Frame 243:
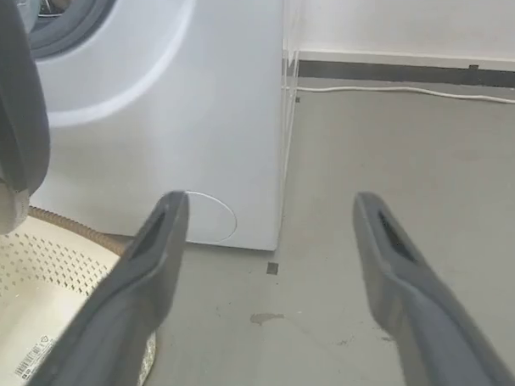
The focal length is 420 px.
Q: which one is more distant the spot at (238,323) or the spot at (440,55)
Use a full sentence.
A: Out of the spot at (238,323) and the spot at (440,55), the one further from the camera is the spot at (440,55).
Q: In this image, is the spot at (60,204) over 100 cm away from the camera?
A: No.
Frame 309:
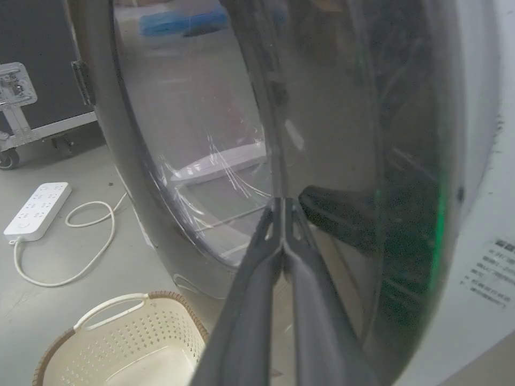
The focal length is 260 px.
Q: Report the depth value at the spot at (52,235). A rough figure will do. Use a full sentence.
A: From the lens, the spot at (52,235) is about 78 cm away.
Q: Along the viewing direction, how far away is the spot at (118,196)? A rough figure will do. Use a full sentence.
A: The camera is separated from the spot at (118,196) by 92 cm.
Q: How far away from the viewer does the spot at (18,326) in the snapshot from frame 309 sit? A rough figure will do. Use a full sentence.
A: The depth of the spot at (18,326) in the snapshot from frame 309 is 58 cm.
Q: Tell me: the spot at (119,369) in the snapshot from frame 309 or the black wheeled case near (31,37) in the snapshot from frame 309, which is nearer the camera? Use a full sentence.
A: Of the spot at (119,369) in the snapshot from frame 309 and the black wheeled case near (31,37) in the snapshot from frame 309, nearest the camera position is the spot at (119,369) in the snapshot from frame 309.
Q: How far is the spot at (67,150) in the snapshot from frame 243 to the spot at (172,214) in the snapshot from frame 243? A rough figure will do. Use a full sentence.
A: Taking depth into account, the spot at (67,150) in the snapshot from frame 243 and the spot at (172,214) in the snapshot from frame 243 are 47 cm apart.
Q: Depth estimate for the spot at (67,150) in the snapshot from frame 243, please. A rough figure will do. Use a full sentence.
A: The depth at the spot at (67,150) in the snapshot from frame 243 is 52 cm.
